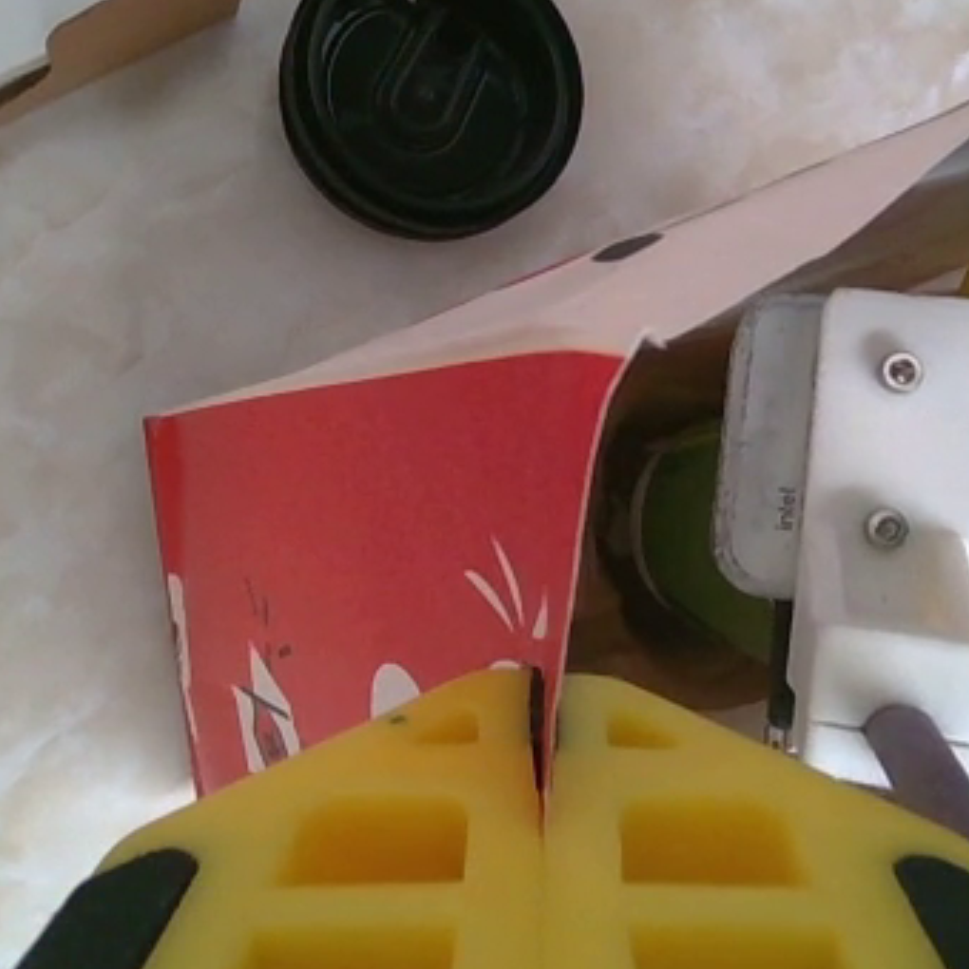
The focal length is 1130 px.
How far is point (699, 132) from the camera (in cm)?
39.4
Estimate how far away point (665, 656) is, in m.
0.334
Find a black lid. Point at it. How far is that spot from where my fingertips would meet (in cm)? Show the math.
Where the fingertips would meet: pixel (546, 735), depth ~ 9.4 cm
Black lid: pixel (431, 66), depth ~ 34.2 cm
Forward = object depth - fingertip depth = 34.2 - 9.4 = 24.8 cm
Right of the fingertips ~ -3.3 cm
Down from the fingertips ~ -11.3 cm
Straight-line distance = sqrt(forward**2 + right**2 + down**2) = sqrt(24.8**2 + (-3.3)**2 + (-11.3)**2) = 27.5 cm
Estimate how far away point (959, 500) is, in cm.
14.0
